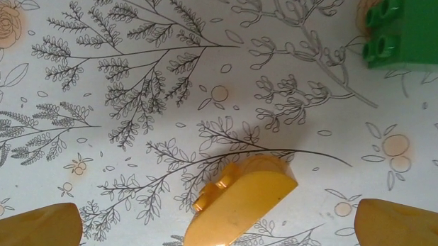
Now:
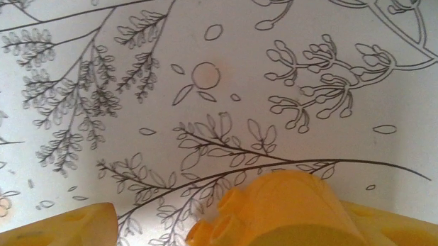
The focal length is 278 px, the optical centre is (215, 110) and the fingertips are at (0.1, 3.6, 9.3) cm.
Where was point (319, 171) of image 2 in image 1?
[284, 157]
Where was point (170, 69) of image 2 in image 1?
[198, 88]
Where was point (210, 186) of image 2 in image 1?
[217, 162]
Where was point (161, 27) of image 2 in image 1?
[195, 63]
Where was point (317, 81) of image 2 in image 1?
[285, 101]
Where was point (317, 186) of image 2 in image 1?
[281, 163]
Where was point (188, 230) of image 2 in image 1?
[200, 190]
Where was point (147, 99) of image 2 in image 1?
[182, 105]
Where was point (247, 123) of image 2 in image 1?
[242, 124]
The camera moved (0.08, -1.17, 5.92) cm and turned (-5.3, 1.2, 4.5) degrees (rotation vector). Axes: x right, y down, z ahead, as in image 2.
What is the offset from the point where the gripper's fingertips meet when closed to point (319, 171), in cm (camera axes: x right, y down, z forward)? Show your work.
In image 1: (284, 157)
Lens distortion: small
Corrected for the turn = (284, 157) rotated by (5.3, -1.2, -4.5) degrees = (280, 126)
Shift in y = 126 - 171 = -45 px
Pixels from centre = 126 - 110 = 16 px
Depth = (focal length · move down - pixels from centre · move ahead) / shift = (278 · (-1.17) - 16 · 5.92) / (-45) = (-325.26 - 94.72) / (-45) = -419.98 / (-45) = 9.3 cm
Right of the camera = (x - centre x) · depth / focal length = (319 - 215) · 9.3 / 278 = 3.5 cm
Down from the camera = (y - centre y) · depth / focal length = (171 - 110) · 9.3 / 278 = 2.0 cm
From the fingertips = (right, down, depth) - fingertips = (3.5, 2.0, 9.3) - (0.1, 3.6, 9.3) = (3.4, -1.6, 0.0) cm
Between the fingers? maybe
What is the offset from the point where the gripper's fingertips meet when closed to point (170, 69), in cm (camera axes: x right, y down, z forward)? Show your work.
In image 1: (198, 88)
Lens distortion: small
Corrected for the turn = (198, 88) rotated by (5.3, -1.2, -4.5) degrees = (189, 63)
Shift in x = 189 - 170 = 19 px
Pixels from centre = 189 - 215 = -26 px
Depth = (focal length · move right - pixels from centre · move ahead) / shift = (278 · 0.08 - (-26) · 5.92) / 19 = (22.24 - (-153.92)) / 19 = 176.16 / 19 = 9.3 cm
Right of the camera = (x - centre x) · depth / focal length = (170 - 215) · 9.3 / 278 = -1.5 cm
Down from the camera = (y - centre y) · depth / focal length = (69 - 110) · 9.3 / 278 = -1.4 cm
From the fingertips = (right, down, depth) - fingertips = (-1.5, -1.4, 9.3) - (0.1, 3.6, 9.3) = (-1.6, -5.0, 0.0) cm
Between the fingers? no
